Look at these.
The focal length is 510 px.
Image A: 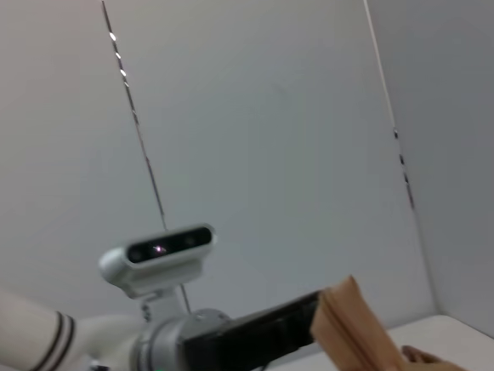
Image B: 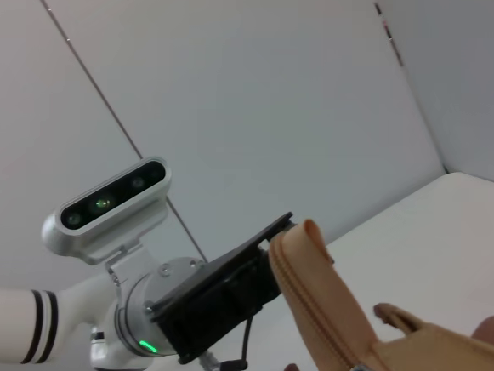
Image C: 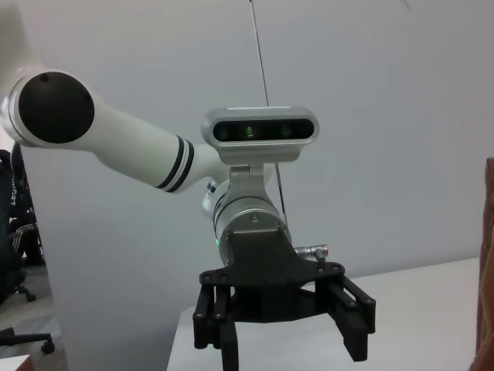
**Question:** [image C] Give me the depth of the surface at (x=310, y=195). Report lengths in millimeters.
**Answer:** 850 mm

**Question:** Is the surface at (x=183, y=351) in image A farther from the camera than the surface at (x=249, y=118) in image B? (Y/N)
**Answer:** N

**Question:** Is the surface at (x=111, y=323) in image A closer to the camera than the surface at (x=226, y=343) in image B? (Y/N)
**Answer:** Y

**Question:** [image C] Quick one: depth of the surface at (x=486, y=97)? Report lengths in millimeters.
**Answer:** 836 mm

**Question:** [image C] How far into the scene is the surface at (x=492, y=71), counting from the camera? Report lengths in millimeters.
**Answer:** 832 mm

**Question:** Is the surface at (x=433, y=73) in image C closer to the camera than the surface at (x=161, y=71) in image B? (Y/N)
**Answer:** N

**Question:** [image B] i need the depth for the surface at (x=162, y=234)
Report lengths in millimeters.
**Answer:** 777 mm

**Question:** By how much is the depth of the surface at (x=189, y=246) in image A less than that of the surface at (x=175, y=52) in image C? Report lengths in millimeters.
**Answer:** 424 mm

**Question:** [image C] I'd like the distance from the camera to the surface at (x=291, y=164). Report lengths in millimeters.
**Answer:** 843 mm

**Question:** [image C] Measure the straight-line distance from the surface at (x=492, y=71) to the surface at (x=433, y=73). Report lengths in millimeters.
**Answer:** 95 mm

